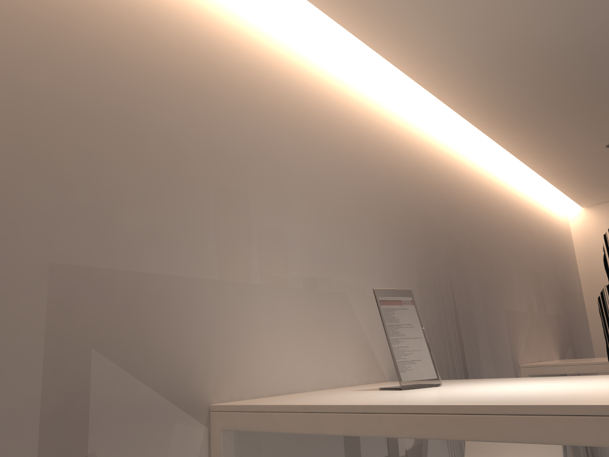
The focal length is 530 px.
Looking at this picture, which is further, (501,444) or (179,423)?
(501,444)

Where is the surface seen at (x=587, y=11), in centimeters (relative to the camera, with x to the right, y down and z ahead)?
(123, -95, 230)

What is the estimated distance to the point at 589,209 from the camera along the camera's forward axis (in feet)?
18.2

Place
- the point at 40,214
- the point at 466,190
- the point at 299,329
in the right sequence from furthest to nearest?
the point at 466,190 → the point at 299,329 → the point at 40,214

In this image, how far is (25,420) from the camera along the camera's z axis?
115 cm

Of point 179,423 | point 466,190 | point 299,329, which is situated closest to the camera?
point 179,423

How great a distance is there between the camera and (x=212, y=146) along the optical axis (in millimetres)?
1755

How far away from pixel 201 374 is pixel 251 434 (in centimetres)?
27

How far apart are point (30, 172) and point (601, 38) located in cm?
255

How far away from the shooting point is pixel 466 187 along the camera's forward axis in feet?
11.5

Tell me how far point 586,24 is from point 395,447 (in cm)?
205

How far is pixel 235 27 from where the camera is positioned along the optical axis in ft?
6.50

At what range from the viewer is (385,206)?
2.58 meters

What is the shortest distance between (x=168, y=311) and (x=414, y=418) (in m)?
0.74

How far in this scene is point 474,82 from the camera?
285cm

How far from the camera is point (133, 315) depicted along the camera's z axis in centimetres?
140

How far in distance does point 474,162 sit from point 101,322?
119 inches

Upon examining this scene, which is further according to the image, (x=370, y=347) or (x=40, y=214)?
(x=370, y=347)

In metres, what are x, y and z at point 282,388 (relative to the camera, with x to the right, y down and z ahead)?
(-0.08, 0.54, 1.78)

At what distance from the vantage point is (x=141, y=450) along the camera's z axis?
134cm

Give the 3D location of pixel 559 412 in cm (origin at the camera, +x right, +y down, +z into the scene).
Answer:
(46, 33, 95)

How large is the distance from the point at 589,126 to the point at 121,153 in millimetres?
3195

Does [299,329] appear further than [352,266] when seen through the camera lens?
No
